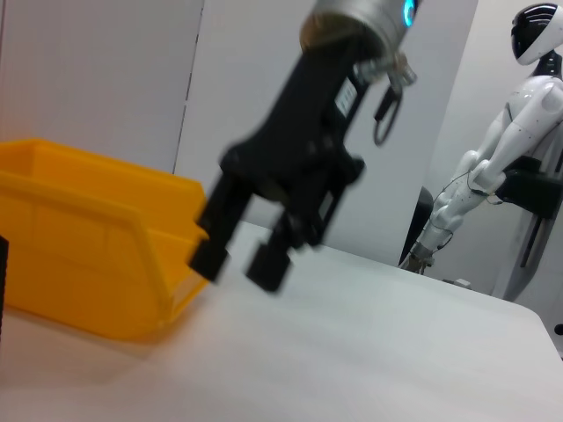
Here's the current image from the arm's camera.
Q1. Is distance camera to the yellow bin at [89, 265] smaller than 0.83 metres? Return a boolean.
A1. true

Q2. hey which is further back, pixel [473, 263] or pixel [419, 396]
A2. pixel [473, 263]

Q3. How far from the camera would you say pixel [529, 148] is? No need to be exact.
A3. roughly 1.9 metres

